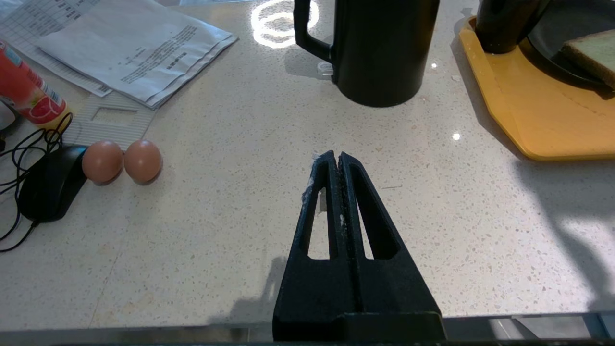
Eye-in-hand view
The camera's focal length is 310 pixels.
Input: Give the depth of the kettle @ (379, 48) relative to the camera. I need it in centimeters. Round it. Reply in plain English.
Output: In this image, the depth of the kettle @ (379, 48) is roughly 38 centimeters.
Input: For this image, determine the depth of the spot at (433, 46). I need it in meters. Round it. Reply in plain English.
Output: Measured from the camera, the spot at (433, 46) is 0.52 meters away.
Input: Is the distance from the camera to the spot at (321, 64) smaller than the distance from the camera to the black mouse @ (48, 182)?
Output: no
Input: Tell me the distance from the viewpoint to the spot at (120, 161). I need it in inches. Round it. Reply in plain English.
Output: In this image, the depth of the spot at (120, 161) is roughly 16 inches.
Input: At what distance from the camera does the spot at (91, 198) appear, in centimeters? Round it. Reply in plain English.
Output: The spot at (91, 198) is at a depth of 40 centimeters.
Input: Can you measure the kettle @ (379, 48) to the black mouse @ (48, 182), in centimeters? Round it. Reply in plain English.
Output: The Euclidean distance from the kettle @ (379, 48) to the black mouse @ (48, 182) measures 45 centimeters.
